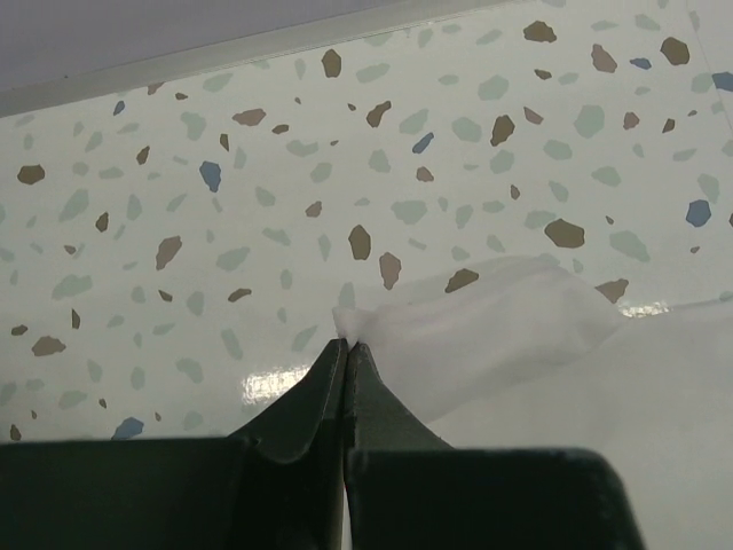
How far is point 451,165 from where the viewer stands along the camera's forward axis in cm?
25.7

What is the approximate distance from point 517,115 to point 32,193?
30.7 centimetres

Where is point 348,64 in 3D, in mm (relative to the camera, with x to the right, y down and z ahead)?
(-16, -134, 278)

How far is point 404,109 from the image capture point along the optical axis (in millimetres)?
268

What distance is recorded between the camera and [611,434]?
22.0 cm

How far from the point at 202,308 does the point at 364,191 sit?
11.5 cm

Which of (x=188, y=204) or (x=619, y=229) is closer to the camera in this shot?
(x=619, y=229)

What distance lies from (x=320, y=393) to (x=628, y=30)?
289 millimetres

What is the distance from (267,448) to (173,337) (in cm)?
21.2

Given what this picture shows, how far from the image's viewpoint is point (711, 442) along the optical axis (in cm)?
21.4

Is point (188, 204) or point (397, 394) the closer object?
point (397, 394)

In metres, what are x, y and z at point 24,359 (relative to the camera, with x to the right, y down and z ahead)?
(-0.207, 0.048, 0.261)

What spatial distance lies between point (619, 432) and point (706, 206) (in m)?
0.13

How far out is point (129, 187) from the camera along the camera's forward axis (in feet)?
0.91

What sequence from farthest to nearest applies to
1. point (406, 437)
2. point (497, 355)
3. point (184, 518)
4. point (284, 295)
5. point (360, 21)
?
point (360, 21) → point (284, 295) → point (497, 355) → point (406, 437) → point (184, 518)

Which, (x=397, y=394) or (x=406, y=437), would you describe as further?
(x=397, y=394)

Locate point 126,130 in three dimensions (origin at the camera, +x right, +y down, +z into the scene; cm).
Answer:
(-16.0, -9.6, 28.6)

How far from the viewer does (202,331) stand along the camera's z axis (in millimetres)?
253

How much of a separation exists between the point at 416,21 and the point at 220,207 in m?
0.17

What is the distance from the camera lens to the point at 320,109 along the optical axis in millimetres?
274

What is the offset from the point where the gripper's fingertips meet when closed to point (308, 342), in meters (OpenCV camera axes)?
(-0.028, 0.010, 0.097)

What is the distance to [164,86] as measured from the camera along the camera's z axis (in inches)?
11.43

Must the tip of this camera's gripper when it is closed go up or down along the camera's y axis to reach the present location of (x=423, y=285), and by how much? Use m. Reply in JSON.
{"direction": "up", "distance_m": 0.021}

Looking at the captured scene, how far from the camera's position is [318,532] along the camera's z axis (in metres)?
0.06

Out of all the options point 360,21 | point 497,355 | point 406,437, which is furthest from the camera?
point 360,21

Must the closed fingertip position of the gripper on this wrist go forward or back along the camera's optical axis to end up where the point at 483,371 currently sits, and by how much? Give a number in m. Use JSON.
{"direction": "forward", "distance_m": 0.082}

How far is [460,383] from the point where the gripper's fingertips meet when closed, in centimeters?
10.2
